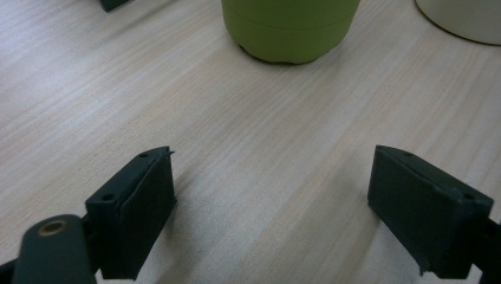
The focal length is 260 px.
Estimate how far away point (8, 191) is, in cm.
10.5
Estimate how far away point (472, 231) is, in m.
0.059
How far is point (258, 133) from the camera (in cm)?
12.0
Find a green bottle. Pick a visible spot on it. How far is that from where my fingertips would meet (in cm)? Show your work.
Where the fingertips would meet: at (272, 159), depth ≈ 11.4 cm
Green bottle: at (287, 31), depth ≈ 11.7 cm
Forward = object depth − fingertip depth = 11.7 − 11.4 = 0.3 cm
Right of the fingertips ≈ 0.7 cm
Down from the fingertips ≈ -5.8 cm
Distance = √(forward² + right² + down²) = √(0.3² + 0.7² + (-5.8)²) = 5.8 cm
